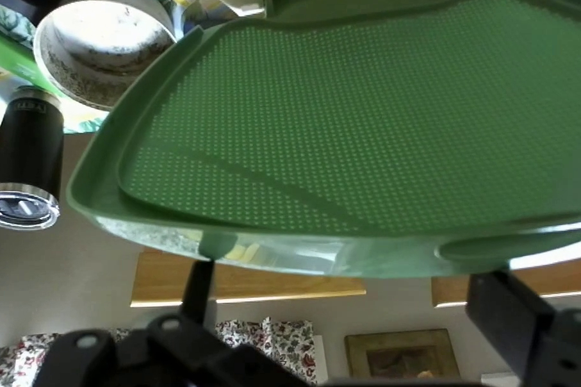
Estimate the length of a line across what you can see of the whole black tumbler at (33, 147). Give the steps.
Actual span ≈ 19.0 cm
Endpoints: (13, 229), (48, 93)
Apparent span = √((48 - 13)² + (229 - 93)²) = 140 px
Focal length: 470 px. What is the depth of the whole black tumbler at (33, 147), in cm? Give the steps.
Distance from the camera = focal length · actual span / apparent span = 470 · 19.0 / 140 = 63.8 cm
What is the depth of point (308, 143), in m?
0.206
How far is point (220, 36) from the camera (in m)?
0.278
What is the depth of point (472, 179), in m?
0.178
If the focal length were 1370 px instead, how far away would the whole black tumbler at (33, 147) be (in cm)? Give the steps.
Distance from the camera = focal length · actual span / apparent span = 1370 · 19.0 / 140 = 185.9 cm
